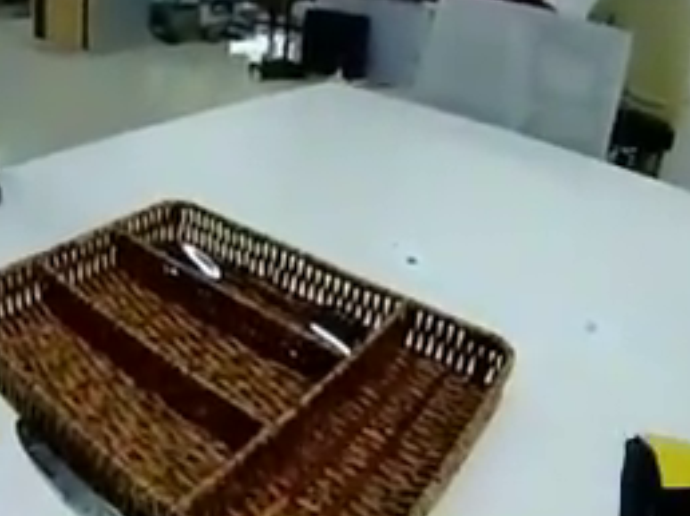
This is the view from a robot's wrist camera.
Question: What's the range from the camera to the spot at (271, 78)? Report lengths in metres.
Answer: 4.223m.

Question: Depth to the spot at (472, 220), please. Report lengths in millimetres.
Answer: 705mm.

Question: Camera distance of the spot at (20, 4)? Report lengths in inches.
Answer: 192.7in.

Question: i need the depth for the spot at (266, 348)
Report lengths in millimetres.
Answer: 425mm.

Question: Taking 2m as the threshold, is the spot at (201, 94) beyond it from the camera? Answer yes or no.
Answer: Yes.

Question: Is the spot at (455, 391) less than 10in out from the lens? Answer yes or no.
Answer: No.

